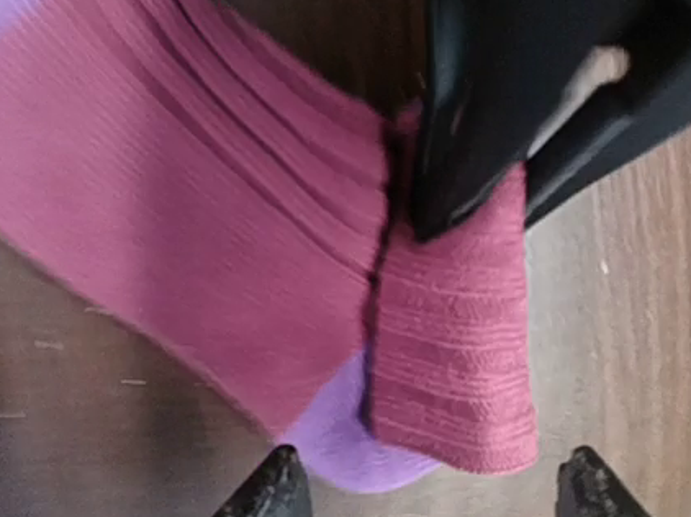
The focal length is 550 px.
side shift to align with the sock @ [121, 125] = left: 7 centimeters
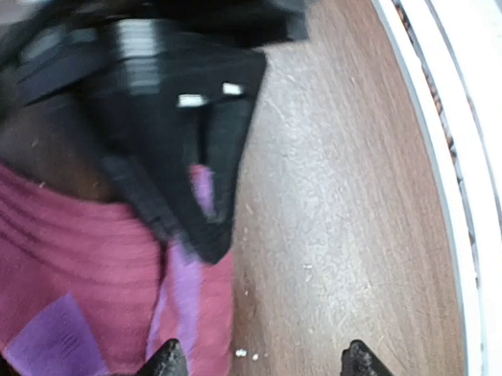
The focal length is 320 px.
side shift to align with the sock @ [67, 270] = left: 9 centimeters
